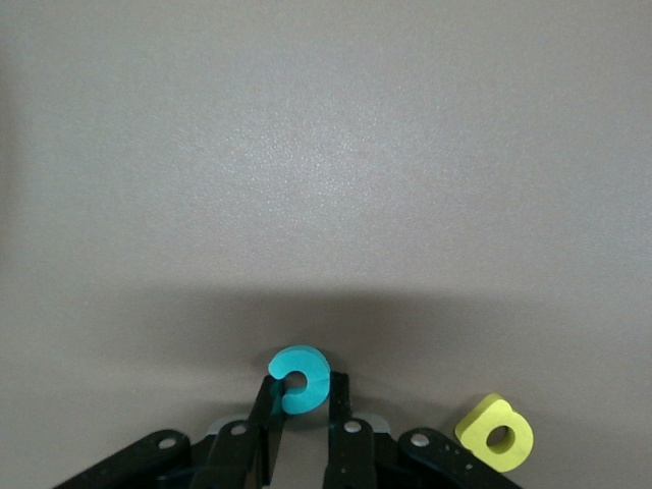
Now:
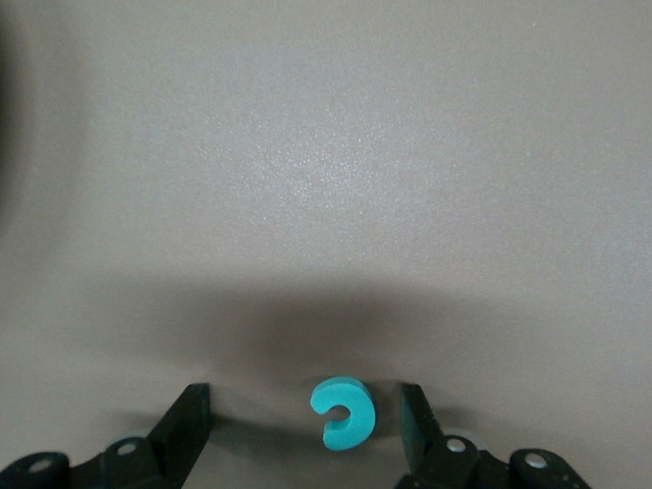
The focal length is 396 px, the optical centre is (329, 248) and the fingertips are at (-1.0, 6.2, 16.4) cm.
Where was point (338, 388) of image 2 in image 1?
[296, 355]
